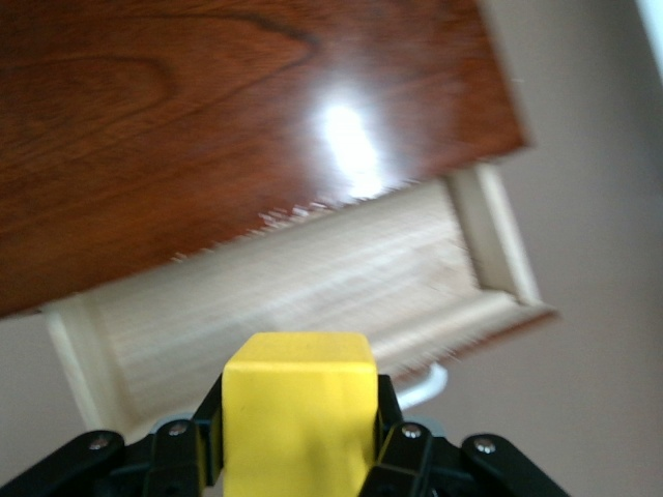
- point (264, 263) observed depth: 326 mm
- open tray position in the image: (312, 300)
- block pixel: (301, 415)
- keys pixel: can't see any keys
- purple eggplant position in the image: not in view
